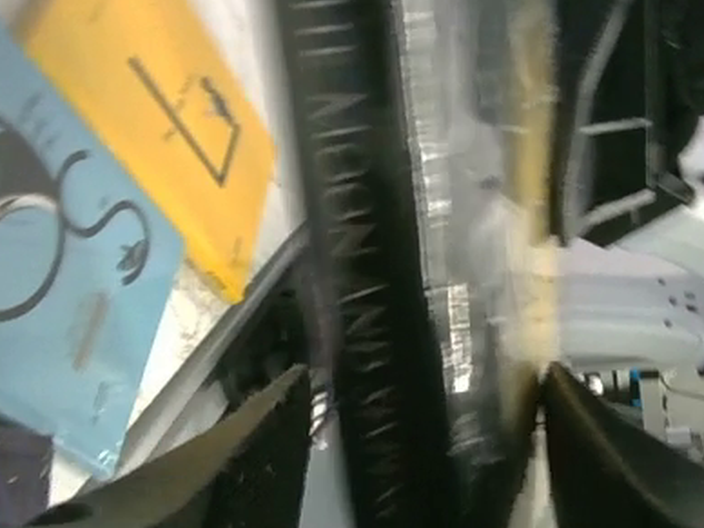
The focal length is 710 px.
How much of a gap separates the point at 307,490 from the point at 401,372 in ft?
1.662

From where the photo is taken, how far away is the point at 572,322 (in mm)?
487

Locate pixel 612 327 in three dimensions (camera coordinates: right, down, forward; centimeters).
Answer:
(18.2, 4.5, 48.0)

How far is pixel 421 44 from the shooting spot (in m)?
0.092

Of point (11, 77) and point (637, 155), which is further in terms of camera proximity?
point (11, 77)

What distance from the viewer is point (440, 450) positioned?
103 millimetres

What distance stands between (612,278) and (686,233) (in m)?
0.121

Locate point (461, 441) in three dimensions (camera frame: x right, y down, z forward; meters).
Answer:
(0.017, 0.027, 0.105)

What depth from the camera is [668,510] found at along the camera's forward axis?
0.068m

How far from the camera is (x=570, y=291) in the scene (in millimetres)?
496

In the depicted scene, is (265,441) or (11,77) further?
(11,77)

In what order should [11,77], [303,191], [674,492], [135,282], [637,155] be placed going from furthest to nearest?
1. [135,282]
2. [11,77]
3. [637,155]
4. [303,191]
5. [674,492]

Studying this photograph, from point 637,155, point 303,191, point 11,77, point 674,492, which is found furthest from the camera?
point 11,77

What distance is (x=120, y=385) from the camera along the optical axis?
0.378 meters

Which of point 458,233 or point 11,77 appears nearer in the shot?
point 458,233

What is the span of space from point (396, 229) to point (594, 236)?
269mm

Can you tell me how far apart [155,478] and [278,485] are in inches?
0.90

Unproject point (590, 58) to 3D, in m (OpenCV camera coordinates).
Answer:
(0.066, -0.056, 0.190)

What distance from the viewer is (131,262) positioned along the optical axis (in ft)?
1.303

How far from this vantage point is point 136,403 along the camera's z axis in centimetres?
40.6

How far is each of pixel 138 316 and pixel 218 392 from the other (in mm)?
107

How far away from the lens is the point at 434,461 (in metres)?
0.103
